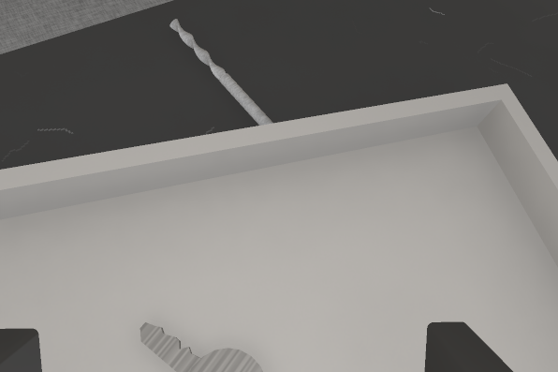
> Which way and how far, horizontally and vertically, to line the fingers up with the drill bit?
I'd say 0.6 inches to the left and 3.2 inches up.
> Before grasping the spot at pixel x=399, y=8, does the gripper need to go left?
no
> Tell me the up/down offset of the spot at pixel x=399, y=8 relative to the end effector's line of sight in the wrist image.
Should be 4.9 inches up.
> Gripper-to-spot at pixel x=449, y=280 alignment offset, please.
It needs 2.9 inches to the right and 0.1 inches up.
> Tell me if the tool tip is pointed at the spot at pixel x=417, y=91 with no more than 2 inches of miss.
no
> Estimate how far from the lens the drill bit is.
About 6.5 inches.
